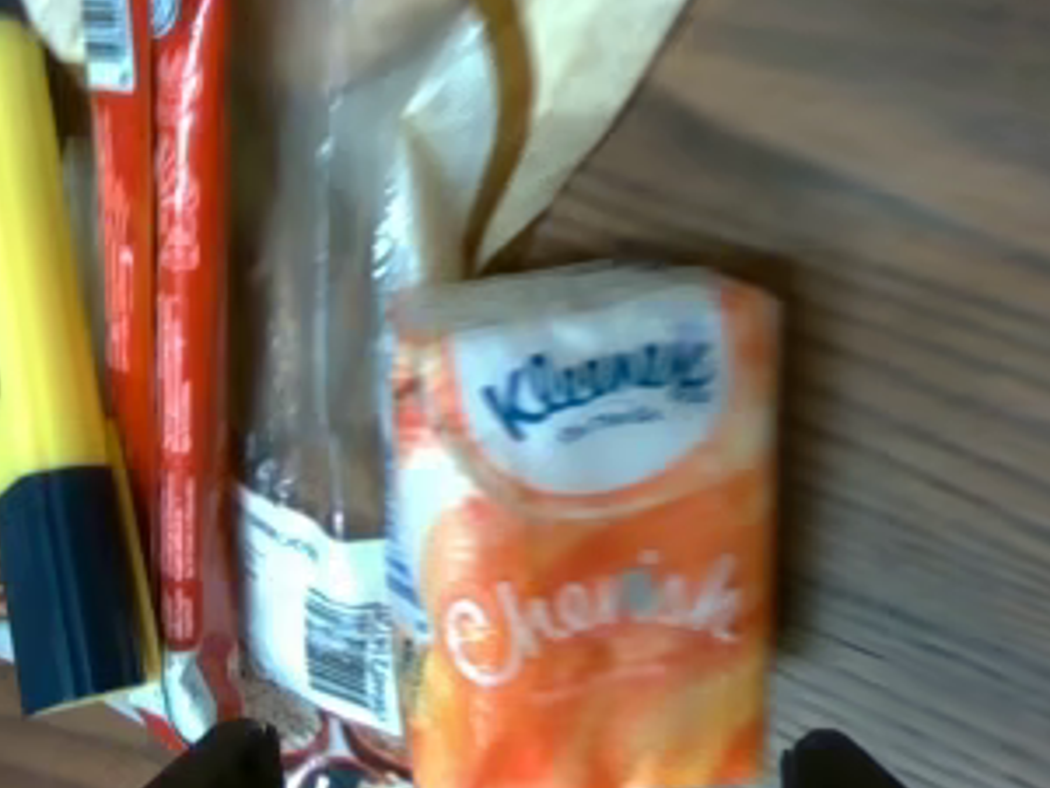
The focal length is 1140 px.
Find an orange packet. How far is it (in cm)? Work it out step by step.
Pixel: (579, 376)
Endpoints: (393, 546), (771, 546)
Size in the image = 771 - 393 = 378 px
True size ≈ 5.2 cm
Depth = focal length × true size / size in the image = 1140 × 5.2 / 378 = 15.7 cm
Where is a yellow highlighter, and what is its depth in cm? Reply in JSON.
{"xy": [82, 621], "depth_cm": 16.2}
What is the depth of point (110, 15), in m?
0.16
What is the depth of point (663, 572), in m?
0.15
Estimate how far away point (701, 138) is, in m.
0.17
